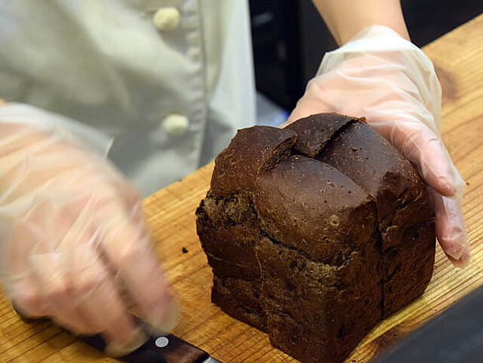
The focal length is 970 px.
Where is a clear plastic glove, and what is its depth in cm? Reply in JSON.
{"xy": [394, 115], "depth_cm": 66.5}
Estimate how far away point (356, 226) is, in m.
0.584
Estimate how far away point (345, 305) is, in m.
0.602
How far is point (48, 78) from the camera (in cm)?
75.3
